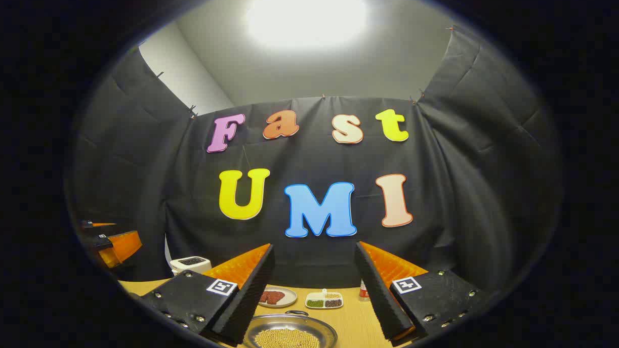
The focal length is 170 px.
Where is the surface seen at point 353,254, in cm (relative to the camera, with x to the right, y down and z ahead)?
(21.3, 44.2, 68.0)

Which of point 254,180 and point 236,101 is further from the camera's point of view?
point 236,101

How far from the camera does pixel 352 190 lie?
78.9 cm

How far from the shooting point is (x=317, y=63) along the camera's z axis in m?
1.603

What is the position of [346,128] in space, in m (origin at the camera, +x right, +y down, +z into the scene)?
(0.219, -0.307, 0.916)

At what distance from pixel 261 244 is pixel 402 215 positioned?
2.446 feet

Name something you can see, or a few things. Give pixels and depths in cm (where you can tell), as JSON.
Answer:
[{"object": "wooden table", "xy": [352, 321]}, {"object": "divided dish", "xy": [324, 300], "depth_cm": 48.7}, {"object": "pot", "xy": [290, 336]}]

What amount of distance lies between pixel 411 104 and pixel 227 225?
1522 millimetres

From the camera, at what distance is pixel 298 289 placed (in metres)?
0.619

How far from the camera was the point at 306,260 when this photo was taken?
0.698 meters

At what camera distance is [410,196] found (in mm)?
720

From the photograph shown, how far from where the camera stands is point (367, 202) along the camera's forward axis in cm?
75.8

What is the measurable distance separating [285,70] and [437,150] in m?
2.030

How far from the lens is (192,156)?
902mm

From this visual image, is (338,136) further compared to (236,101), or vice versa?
(236,101)

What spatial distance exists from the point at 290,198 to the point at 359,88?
81.32 inches

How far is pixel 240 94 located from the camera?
2131 millimetres

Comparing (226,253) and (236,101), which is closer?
(226,253)
